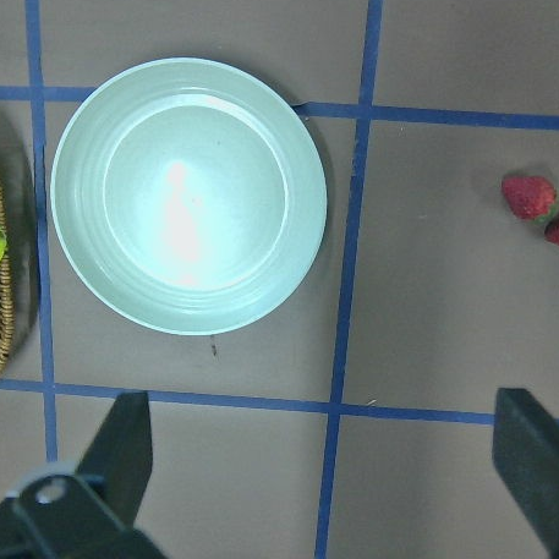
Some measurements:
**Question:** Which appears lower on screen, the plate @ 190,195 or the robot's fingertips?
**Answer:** the robot's fingertips

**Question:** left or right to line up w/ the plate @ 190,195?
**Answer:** left

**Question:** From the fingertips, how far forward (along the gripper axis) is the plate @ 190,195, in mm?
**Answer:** 275 millimeters

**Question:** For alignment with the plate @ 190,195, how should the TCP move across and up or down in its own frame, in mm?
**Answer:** 84 millimeters to the left, then 33 millimeters up

